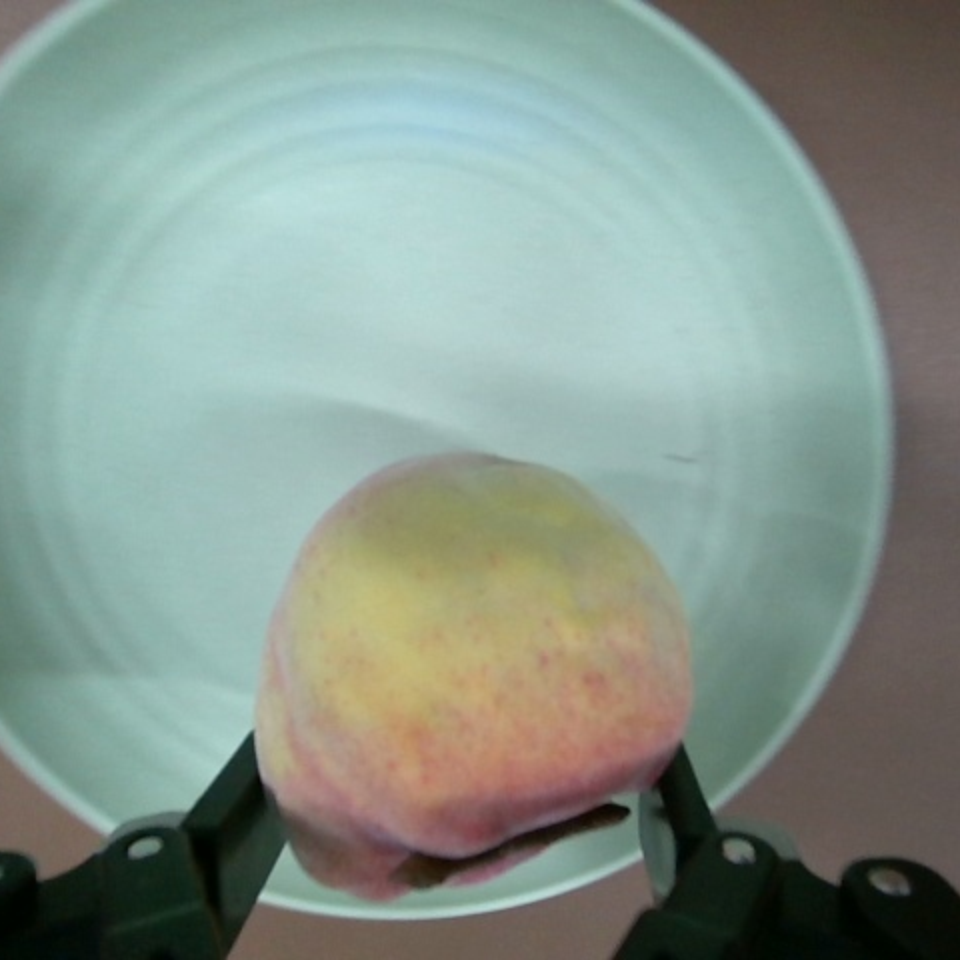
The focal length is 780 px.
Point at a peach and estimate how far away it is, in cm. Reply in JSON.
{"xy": [479, 679], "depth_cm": 10.7}
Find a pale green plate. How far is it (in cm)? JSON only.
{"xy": [225, 259], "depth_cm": 18.5}
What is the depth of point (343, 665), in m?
0.110
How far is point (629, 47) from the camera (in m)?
0.165
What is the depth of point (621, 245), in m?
0.185
